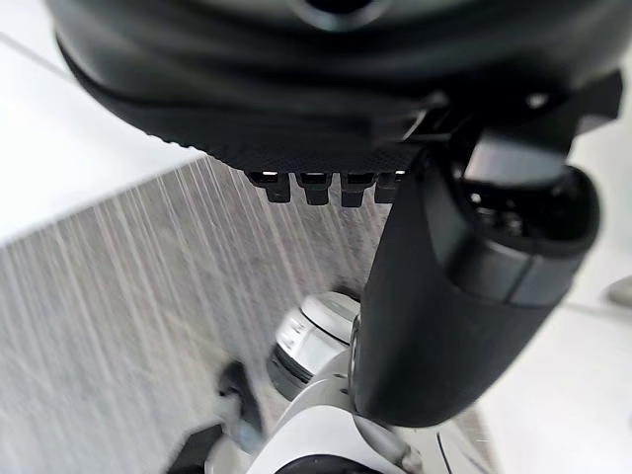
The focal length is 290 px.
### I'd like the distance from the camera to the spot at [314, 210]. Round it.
63 cm

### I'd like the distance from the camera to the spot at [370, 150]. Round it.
6 cm

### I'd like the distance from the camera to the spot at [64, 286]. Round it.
68 cm

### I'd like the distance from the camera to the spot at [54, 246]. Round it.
68 cm

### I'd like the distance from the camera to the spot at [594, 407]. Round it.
22 cm

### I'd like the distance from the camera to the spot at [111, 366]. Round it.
67 cm

